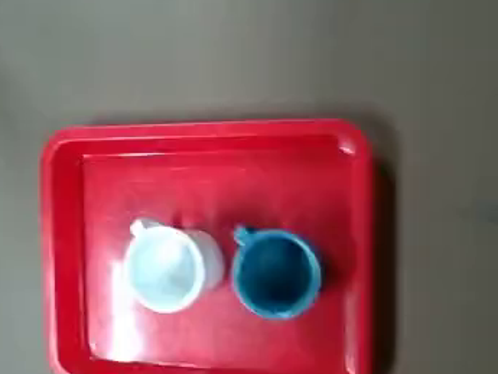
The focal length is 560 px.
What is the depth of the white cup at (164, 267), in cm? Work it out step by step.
Actual span ≈ 9.0 cm
Edge pixels: (125, 260), (221, 279)
Span in pixels = √((221 - 125)² + (279 - 260)²) = 98 px
Distance from the camera = focal length × actual span / span in pixels = 560 × 9.0 / 98 = 51.4 cm
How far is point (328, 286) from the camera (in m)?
0.538
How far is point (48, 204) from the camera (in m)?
0.558
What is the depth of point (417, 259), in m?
0.519
